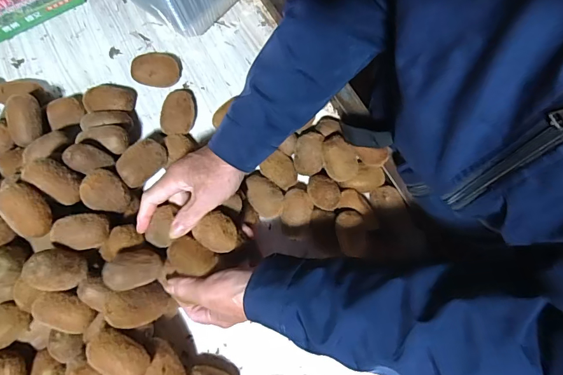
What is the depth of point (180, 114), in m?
0.521
